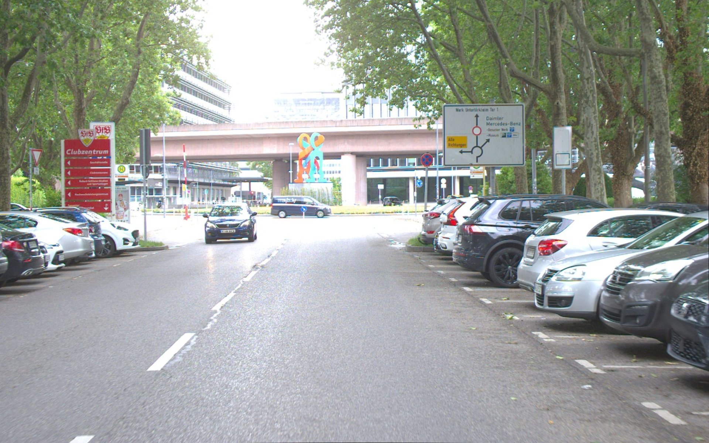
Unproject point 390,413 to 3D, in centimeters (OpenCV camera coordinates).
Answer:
(27, 141, 912)

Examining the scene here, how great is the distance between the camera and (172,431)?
27.5 feet

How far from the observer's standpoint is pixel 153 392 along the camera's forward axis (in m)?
10.2

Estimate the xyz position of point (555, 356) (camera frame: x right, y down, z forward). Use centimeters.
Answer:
(202, 137, 1251)

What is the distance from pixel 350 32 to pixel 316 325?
36.1m

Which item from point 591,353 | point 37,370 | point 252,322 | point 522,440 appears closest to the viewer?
point 522,440

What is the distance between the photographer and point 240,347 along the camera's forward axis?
13.1 meters

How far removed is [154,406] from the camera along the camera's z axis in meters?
9.35

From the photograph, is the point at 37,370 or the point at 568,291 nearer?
the point at 37,370

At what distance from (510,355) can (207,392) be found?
11.8 ft

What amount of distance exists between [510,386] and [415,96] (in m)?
43.9

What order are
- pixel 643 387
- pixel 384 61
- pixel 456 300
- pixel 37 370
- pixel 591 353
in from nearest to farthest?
pixel 643 387 → pixel 37 370 → pixel 591 353 → pixel 456 300 → pixel 384 61

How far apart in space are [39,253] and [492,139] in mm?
19359

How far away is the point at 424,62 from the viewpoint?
198ft

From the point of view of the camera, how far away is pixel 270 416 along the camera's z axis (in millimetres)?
9005

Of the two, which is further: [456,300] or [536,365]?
[456,300]

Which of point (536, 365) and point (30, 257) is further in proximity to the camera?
point (30, 257)

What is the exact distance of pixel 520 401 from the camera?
9.67 meters

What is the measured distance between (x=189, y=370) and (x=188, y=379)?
0.57 metres

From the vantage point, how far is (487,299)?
63.8 ft

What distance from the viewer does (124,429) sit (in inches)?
334

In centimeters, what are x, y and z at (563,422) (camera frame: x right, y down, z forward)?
(148, 143, 886)

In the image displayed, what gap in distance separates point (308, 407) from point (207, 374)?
188cm
